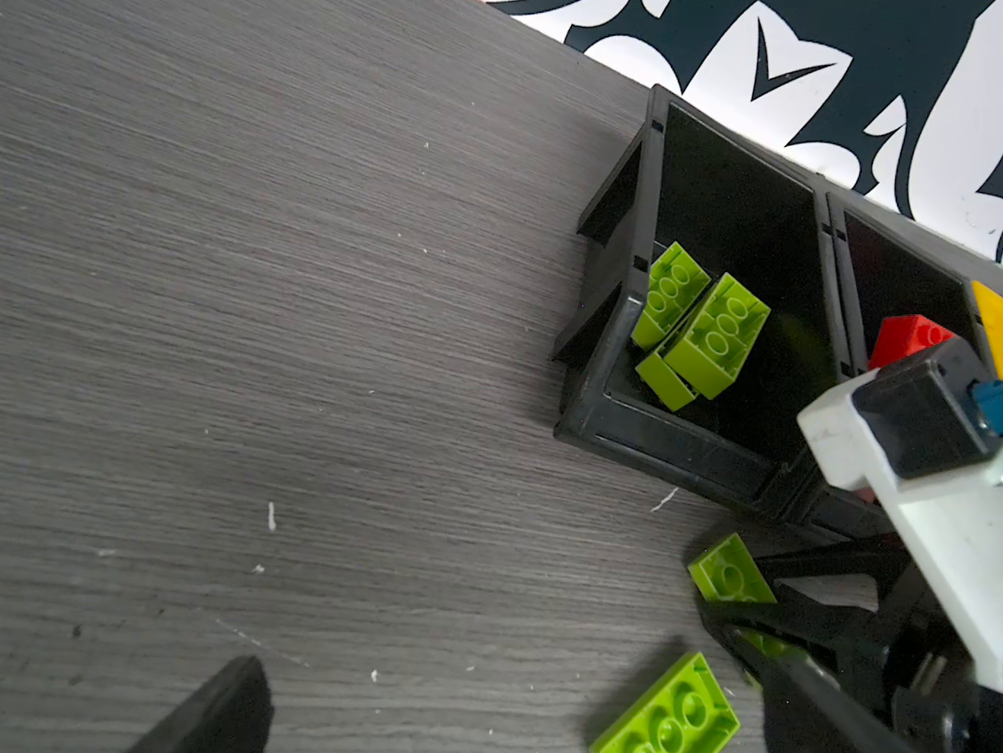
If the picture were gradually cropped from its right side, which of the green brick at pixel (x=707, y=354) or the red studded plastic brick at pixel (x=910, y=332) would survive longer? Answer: the green brick
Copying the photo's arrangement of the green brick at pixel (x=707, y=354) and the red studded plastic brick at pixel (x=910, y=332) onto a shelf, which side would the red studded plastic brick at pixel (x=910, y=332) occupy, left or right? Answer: right
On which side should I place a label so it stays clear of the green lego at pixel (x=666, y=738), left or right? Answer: left
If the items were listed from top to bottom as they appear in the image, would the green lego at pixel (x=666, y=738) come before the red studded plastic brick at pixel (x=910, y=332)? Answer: no
